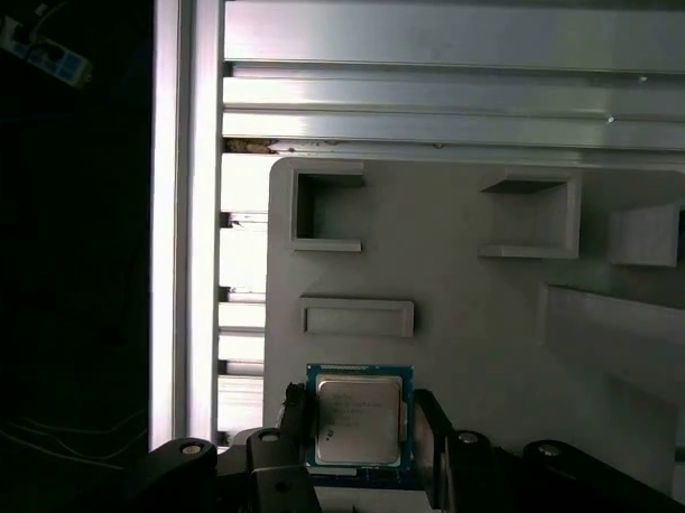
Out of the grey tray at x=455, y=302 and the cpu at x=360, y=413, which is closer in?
cpu

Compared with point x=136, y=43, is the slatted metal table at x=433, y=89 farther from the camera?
Nope

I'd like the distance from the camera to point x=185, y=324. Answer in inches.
9.5

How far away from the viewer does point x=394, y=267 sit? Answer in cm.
22.9

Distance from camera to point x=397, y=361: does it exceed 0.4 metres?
Nope

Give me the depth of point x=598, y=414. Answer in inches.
9.1

